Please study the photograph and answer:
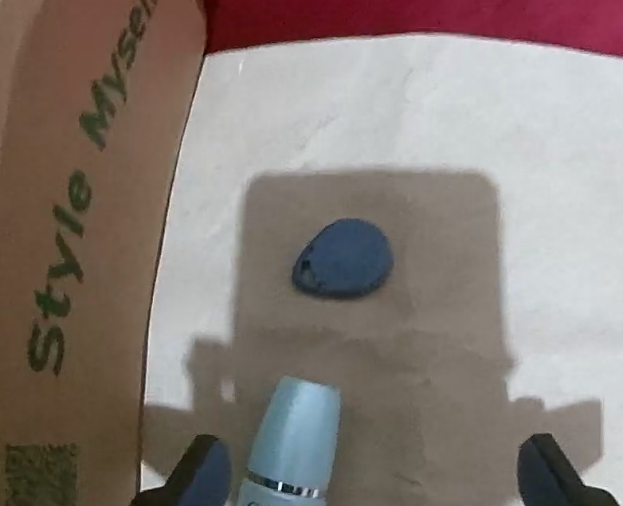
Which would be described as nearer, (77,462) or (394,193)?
(77,462)

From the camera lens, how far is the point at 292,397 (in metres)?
0.136

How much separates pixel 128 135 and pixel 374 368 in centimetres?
10.9

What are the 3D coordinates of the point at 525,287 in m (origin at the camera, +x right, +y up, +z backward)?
(0.073, -0.011, -0.157)

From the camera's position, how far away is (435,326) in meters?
0.156

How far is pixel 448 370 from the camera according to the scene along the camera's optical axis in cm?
15.1

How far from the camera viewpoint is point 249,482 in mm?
129

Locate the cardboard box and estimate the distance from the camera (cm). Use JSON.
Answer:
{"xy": [13, 254], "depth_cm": 9.4}

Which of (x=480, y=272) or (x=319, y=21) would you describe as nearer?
(x=480, y=272)

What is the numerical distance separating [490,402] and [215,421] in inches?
3.58

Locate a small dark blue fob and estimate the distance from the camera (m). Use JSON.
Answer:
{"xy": [343, 260], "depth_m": 0.164}

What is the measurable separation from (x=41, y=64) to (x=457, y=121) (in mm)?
145

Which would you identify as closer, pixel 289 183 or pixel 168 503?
pixel 168 503

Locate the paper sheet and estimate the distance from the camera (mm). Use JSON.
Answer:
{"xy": [610, 206], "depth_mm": 161}

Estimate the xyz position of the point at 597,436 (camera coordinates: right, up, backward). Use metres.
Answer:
(0.095, -0.060, -0.136)

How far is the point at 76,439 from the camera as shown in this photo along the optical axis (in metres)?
0.116

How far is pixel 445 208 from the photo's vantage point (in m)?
0.169

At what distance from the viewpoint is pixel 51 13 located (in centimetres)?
9.6

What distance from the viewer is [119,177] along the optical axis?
0.141m

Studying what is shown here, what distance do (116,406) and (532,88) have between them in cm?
19.6
